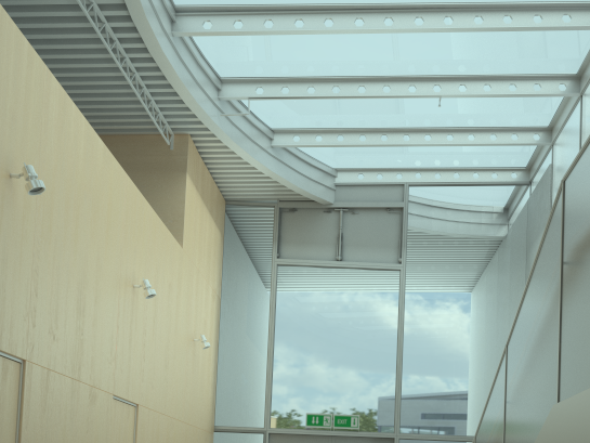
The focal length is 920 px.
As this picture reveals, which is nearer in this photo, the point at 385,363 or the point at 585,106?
the point at 585,106

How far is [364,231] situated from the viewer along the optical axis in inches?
576

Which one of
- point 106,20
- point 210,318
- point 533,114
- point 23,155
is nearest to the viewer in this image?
point 23,155

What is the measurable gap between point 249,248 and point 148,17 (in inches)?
236

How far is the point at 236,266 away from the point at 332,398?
2.52 meters

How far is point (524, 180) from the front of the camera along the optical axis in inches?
576

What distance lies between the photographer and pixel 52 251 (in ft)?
23.0

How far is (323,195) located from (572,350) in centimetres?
1089

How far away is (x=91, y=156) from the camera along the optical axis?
8.00 m

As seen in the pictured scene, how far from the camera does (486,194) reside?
14628 mm

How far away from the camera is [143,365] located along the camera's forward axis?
9.59 metres

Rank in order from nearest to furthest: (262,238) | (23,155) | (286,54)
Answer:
(23,155), (286,54), (262,238)

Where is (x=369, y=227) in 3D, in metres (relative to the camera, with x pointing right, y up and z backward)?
(1.17, -0.11, -14.65)

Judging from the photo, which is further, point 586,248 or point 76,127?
point 76,127

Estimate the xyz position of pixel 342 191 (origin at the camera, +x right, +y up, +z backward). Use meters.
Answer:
(0.75, 0.44, -14.80)

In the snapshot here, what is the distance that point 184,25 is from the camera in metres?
10.0

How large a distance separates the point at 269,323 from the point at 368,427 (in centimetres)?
221

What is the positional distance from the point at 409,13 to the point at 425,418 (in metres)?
6.32

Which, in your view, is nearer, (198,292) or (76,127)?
(76,127)

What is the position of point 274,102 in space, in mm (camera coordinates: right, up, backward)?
(-231, 1438, -12320)

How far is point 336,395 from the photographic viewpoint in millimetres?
13890

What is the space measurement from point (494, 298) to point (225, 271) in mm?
4170

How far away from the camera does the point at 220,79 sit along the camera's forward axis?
458 inches
